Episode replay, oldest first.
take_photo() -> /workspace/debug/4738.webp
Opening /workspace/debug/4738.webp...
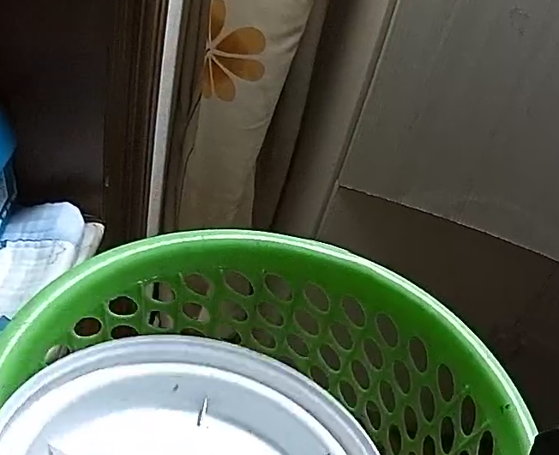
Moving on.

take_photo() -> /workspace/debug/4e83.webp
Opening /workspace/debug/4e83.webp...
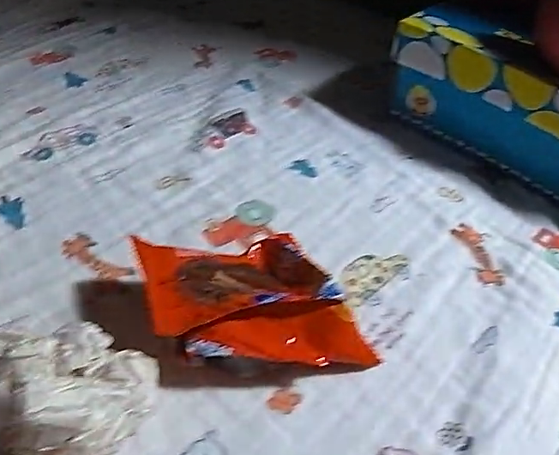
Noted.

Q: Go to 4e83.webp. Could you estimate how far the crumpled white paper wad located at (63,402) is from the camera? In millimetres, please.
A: 140
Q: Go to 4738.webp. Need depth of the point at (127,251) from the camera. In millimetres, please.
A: 259
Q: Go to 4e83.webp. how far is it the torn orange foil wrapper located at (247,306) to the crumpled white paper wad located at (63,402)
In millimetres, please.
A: 84
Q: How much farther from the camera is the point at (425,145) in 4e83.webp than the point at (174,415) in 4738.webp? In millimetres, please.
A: 258
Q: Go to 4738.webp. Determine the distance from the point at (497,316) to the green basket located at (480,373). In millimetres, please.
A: 519
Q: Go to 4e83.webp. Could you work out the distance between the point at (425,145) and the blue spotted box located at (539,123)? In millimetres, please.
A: 90
